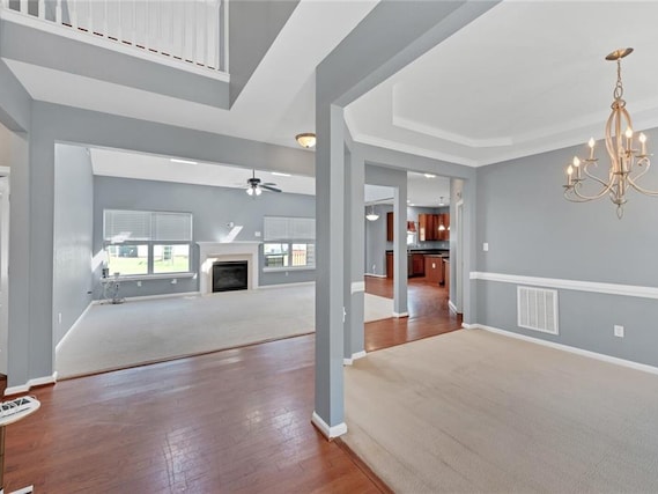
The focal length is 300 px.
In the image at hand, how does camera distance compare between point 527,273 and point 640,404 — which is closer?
point 640,404

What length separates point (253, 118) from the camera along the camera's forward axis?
3109mm

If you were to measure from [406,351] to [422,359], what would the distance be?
0.96ft

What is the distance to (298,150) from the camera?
4.13m

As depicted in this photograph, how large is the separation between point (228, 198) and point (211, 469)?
290 inches

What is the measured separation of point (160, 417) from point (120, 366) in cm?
139

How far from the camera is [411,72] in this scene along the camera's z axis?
246cm

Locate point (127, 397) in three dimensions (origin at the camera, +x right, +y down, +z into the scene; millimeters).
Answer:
(-1835, 1367, 2698)

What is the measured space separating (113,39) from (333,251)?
250 centimetres

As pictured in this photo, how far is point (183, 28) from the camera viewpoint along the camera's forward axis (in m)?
2.76

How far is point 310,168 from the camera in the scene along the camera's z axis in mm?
4248

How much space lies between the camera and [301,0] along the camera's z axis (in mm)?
1615

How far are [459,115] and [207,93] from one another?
262cm

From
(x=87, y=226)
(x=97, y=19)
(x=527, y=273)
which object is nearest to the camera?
(x=97, y=19)

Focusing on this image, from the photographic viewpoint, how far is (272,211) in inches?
358

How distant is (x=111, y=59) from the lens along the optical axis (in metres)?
2.40

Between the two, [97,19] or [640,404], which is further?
[97,19]

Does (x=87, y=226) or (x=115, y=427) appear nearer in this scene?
(x=115, y=427)

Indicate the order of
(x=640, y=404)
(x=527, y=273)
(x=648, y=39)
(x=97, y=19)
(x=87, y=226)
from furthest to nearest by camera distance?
(x=87, y=226) → (x=527, y=273) → (x=97, y=19) → (x=640, y=404) → (x=648, y=39)

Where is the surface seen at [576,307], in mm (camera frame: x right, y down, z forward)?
(3054, 744, 3817)

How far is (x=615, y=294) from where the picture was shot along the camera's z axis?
11.5 ft

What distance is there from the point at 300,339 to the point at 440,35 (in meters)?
3.81

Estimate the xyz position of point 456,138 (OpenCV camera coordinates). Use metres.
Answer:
(1.66, -1.42, 3.99)
